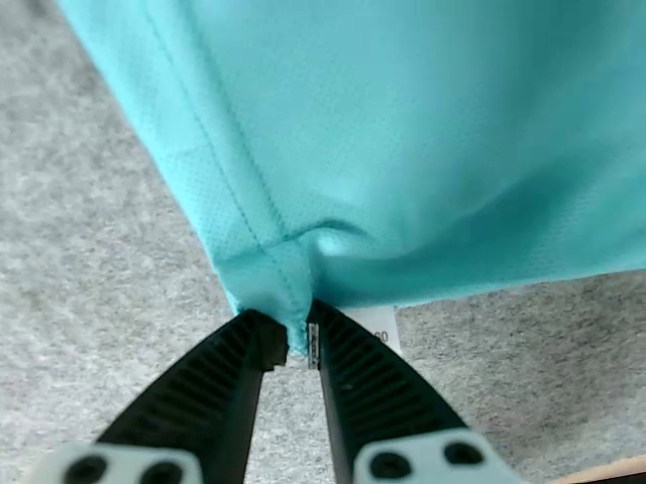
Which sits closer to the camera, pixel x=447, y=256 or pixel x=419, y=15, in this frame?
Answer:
pixel x=419, y=15
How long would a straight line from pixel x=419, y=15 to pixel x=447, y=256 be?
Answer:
I get 66 mm.
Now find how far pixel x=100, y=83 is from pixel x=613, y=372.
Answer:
Somewhere around 210 mm.
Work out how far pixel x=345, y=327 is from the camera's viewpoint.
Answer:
Roughly 113 mm.
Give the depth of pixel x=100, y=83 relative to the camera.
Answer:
Pixel x=100, y=83 sits about 97 mm away.
